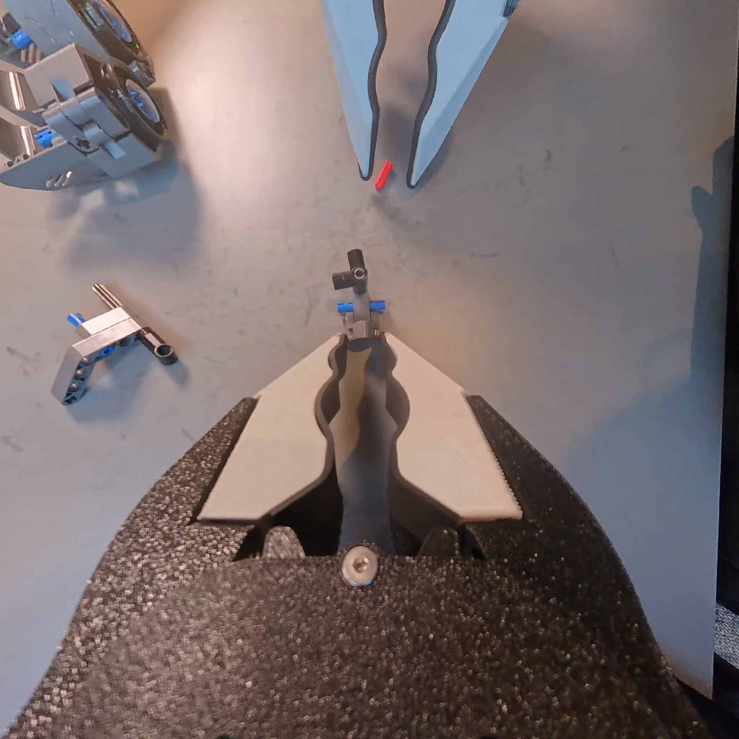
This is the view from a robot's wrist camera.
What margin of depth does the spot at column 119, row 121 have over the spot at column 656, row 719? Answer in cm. 9.2cm
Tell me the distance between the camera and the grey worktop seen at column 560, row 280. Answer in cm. 16.5cm
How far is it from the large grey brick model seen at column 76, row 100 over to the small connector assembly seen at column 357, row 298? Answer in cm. 13.3cm
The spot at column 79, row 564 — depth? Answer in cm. 13.7cm
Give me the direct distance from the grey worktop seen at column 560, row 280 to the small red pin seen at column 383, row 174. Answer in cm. 11.0cm
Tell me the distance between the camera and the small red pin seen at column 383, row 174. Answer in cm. 16.6cm
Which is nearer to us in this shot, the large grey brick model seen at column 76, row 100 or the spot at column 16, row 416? the large grey brick model seen at column 76, row 100
